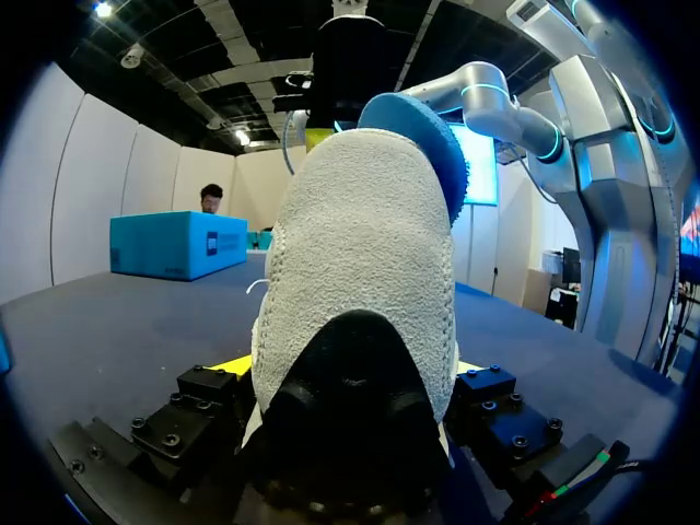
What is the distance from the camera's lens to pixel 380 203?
2.75 inches

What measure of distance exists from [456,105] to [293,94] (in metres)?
0.44

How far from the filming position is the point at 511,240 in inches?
91.28

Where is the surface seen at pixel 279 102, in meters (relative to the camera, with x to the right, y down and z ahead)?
(-0.062, -0.149, 0.162)

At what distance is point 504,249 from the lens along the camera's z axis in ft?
7.63

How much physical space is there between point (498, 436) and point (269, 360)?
0.223 feet

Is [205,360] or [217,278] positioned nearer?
[205,360]

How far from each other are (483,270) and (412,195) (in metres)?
2.63

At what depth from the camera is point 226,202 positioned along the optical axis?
2514mm

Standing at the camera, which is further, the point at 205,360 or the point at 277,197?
the point at 277,197

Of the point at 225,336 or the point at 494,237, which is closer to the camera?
the point at 225,336

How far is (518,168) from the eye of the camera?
226.3cm

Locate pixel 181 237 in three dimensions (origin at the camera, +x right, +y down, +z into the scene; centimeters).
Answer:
(-33.1, -6.0, 36.9)

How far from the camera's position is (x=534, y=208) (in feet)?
7.44

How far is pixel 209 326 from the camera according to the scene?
0.21m

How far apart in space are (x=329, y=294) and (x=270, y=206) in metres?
2.65

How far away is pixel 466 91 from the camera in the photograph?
352 mm
